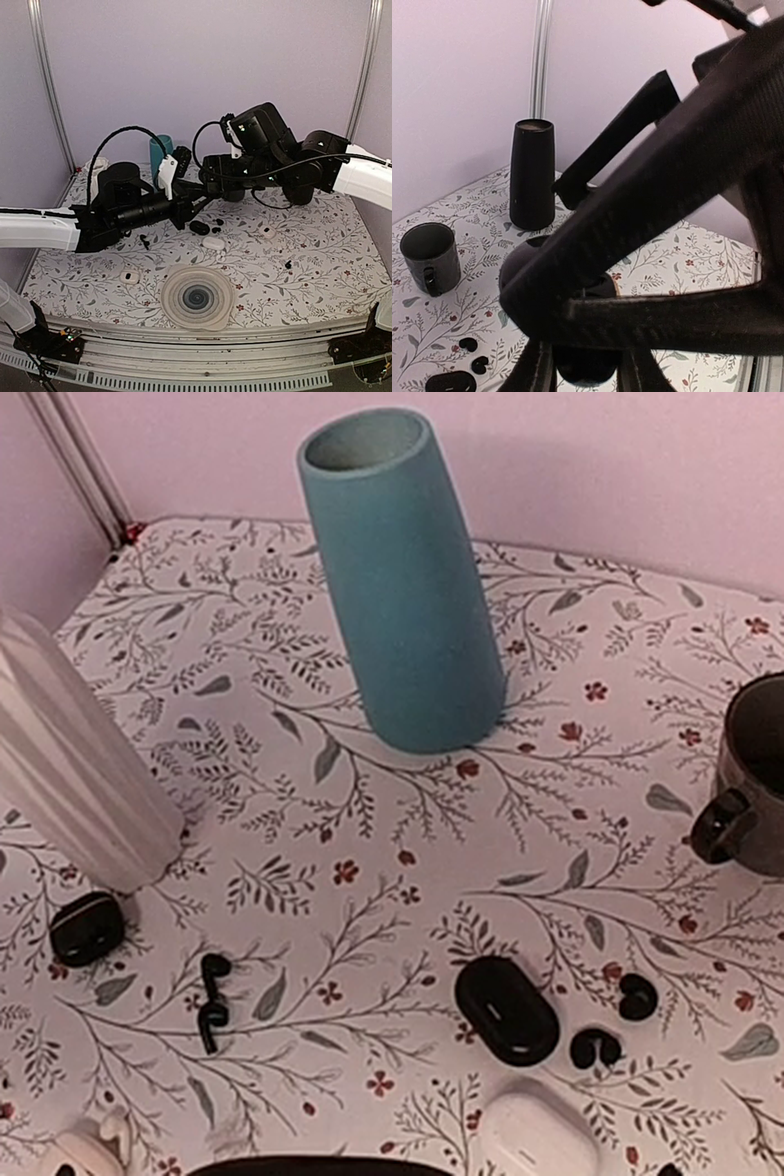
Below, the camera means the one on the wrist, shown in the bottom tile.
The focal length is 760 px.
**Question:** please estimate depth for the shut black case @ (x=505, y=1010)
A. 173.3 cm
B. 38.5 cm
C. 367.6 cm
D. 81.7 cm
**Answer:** B. 38.5 cm

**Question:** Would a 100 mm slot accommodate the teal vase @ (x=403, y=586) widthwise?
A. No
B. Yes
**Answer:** B. Yes

